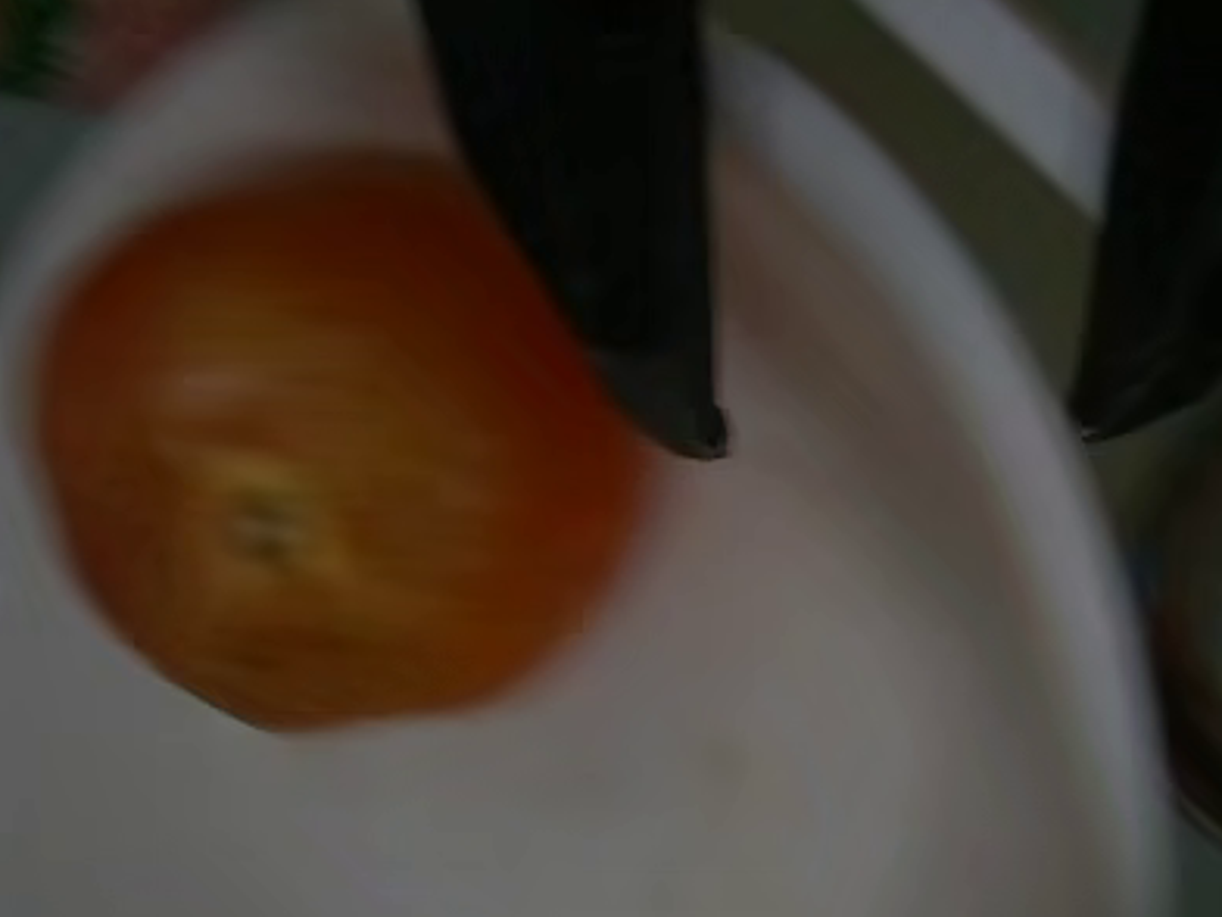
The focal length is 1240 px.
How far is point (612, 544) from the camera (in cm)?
13.9
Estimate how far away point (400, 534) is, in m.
0.123
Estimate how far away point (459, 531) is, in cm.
12.4
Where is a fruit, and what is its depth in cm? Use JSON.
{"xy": [325, 472], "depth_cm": 12.1}
